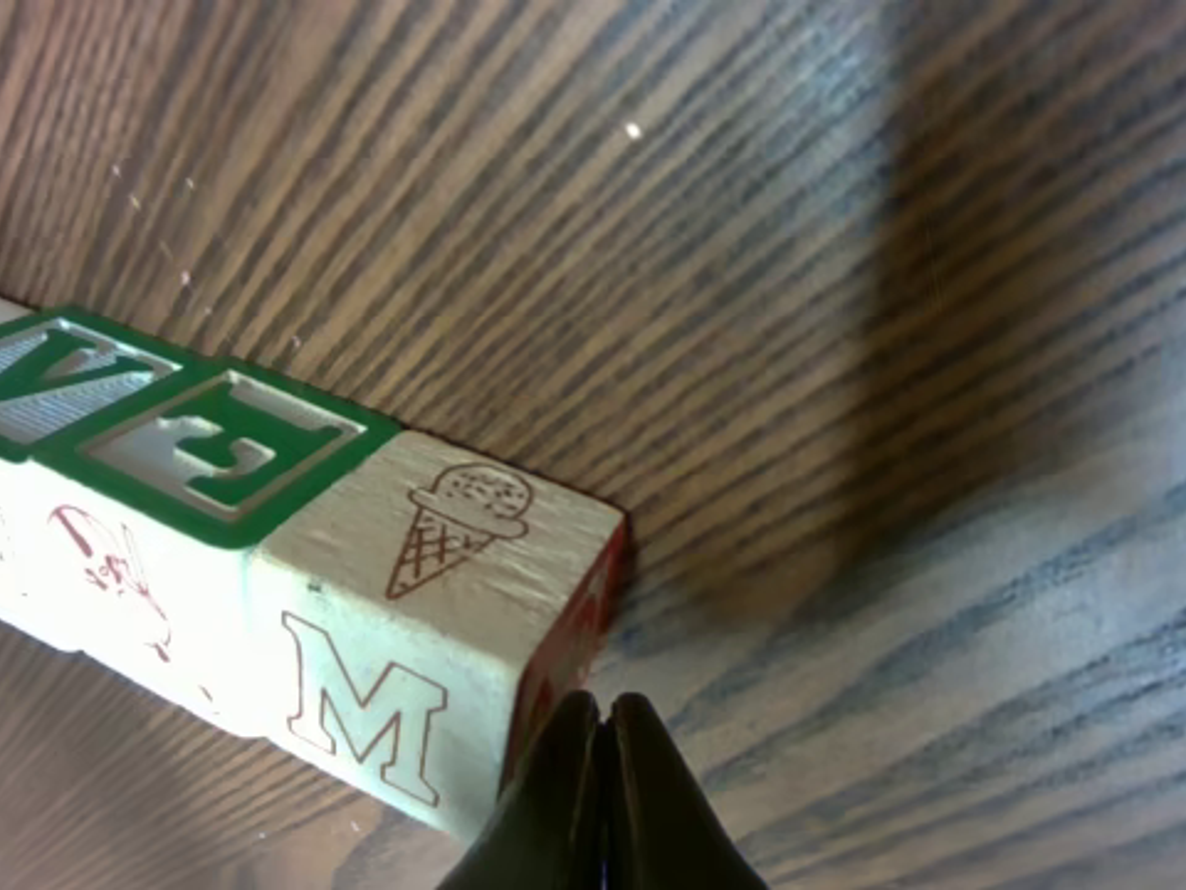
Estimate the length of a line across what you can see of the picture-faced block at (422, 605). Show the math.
Physical size ≈ 3.9 cm
Edges: (338, 775), (494, 463)
Size in pixels = √((494 − 338)² + (775 − 463)²) = 349 px
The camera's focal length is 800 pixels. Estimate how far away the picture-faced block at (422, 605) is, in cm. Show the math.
Depth = focal length × physical size ÷ size in pixels = 800 × 3.9 ÷ 349 = 8.9 cm
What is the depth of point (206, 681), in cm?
8.9
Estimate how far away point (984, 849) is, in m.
0.100
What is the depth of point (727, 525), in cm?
9.3
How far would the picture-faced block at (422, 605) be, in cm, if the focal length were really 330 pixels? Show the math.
Depth = focal length × physical size ÷ size in pixels = 330 × 3.9 ÷ 349 = 3.7 cm
